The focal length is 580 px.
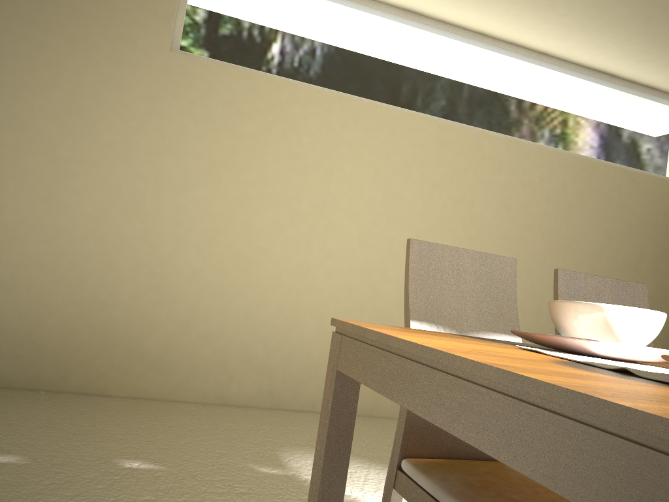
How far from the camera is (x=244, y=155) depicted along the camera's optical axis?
385cm

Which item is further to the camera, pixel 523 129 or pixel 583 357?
pixel 523 129

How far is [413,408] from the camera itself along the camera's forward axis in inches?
34.0

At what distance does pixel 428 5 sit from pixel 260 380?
2924mm

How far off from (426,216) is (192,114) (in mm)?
1792

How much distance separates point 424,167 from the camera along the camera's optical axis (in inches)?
168

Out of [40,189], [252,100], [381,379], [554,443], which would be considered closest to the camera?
[554,443]

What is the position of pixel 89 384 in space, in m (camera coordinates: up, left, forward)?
(-0.81, 1.49, 3.53)

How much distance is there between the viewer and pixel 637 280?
4856 millimetres

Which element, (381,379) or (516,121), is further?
(516,121)

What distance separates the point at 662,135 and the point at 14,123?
5084 mm

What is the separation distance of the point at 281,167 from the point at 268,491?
220 cm

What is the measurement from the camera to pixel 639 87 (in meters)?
5.02

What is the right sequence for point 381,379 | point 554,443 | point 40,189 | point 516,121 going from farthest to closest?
point 516,121, point 40,189, point 381,379, point 554,443

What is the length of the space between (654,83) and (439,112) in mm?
2043

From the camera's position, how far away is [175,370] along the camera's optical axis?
12.1ft

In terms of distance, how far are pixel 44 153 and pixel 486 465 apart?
3.15 meters

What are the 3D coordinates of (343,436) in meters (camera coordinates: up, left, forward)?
(-0.39, -0.02, 1.21)

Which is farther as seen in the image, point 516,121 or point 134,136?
point 516,121

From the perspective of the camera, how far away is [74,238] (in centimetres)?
352

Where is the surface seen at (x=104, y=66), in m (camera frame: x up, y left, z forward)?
(1.14, 1.43, 3.59)

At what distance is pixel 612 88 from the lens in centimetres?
495

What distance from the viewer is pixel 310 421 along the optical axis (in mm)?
3684
